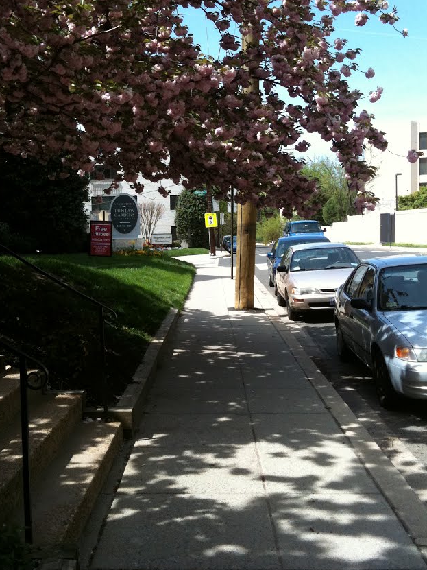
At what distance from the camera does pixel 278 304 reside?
18518 mm

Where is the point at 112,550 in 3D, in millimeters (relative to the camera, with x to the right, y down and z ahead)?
(-617, 1612, 4411)

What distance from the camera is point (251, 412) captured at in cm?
769

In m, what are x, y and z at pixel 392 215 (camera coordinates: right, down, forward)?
(15.50, -6.00, 62.63)

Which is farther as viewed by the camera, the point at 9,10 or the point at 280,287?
the point at 280,287

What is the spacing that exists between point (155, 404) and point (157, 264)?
63.2ft

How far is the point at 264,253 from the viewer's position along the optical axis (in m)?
55.9

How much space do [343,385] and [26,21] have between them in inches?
227

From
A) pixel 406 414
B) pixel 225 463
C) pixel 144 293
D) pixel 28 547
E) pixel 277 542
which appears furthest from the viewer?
pixel 144 293

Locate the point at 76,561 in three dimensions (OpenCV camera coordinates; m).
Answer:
(-0.70, 1.41, 3.71)

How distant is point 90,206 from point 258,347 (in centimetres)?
4475

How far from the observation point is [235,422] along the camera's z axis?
7.27 m

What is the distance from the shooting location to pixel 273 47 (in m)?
8.75

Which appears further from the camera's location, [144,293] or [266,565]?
[144,293]

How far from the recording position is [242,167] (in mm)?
9085

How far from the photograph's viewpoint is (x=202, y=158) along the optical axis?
350 inches

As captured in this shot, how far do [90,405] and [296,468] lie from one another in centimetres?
223

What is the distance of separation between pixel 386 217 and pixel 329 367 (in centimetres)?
5553

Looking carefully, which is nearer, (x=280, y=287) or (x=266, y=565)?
(x=266, y=565)

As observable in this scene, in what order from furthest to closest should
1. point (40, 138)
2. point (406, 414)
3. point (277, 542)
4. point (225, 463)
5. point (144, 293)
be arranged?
point (144, 293) > point (40, 138) > point (406, 414) > point (225, 463) > point (277, 542)

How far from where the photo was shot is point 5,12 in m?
6.90

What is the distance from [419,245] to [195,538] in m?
55.5

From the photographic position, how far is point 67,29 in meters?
7.45
